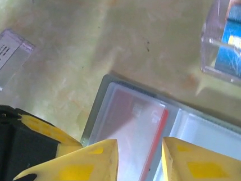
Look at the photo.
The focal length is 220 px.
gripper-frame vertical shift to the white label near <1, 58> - up: 1.3 cm
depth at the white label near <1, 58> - 14.8 cm
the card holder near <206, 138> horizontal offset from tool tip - right: 5.3 cm
